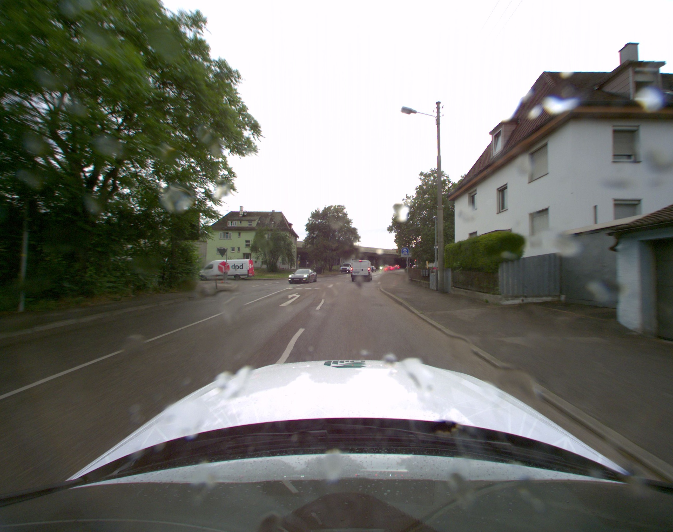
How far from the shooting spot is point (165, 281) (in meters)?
13.9

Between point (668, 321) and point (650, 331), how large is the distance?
358mm

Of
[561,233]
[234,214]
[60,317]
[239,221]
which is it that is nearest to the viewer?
[60,317]

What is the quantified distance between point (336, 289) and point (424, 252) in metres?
24.0

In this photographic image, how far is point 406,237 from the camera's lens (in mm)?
41030

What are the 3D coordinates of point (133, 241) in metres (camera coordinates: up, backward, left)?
(1.00, -11.09, 9.13)

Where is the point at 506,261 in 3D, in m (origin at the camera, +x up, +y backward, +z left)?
(0.09, -8.70, -5.70)

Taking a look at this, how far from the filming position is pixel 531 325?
611cm

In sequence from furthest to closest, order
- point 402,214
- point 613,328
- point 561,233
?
point 402,214
point 561,233
point 613,328

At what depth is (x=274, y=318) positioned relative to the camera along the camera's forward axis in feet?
26.0

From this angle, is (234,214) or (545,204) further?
(234,214)

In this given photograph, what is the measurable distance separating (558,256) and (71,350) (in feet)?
43.7

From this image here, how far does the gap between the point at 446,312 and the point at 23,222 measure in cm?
1473

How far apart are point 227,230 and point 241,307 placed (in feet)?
141

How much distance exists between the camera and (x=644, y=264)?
5457mm

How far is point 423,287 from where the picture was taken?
16.3 meters

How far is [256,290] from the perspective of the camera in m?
17.9

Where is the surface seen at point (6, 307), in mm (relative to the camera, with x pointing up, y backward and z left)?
(-1167, -6881, 9143)

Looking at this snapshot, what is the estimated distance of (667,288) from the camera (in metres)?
5.16

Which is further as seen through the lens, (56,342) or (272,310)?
(272,310)

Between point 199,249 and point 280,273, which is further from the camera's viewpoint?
point 280,273

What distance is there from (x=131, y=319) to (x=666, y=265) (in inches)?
541

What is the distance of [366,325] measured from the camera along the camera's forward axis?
6728 millimetres
